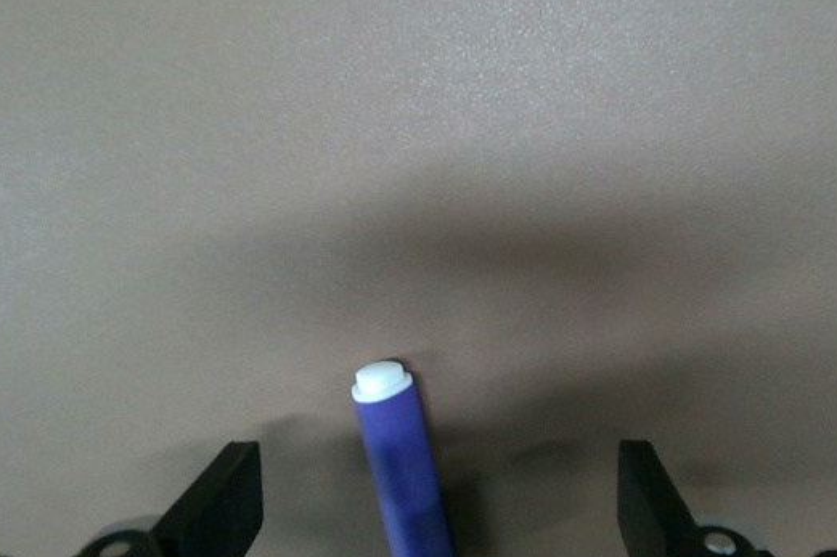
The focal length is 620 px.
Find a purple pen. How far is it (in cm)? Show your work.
Position in the image: (405, 485)
Opposite edges: (377, 490), (438, 476)
Span in pixels = sqrt((438 - 377)**2 + (490 - 476)**2) = 63 px
Real span ~ 1.5 cm
Depth = focal length * real span / span in pixels = 620 * 1.5 / 63 = 14.8 cm
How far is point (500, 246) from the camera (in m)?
0.149
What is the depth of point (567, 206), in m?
0.147
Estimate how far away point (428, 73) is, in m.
0.145
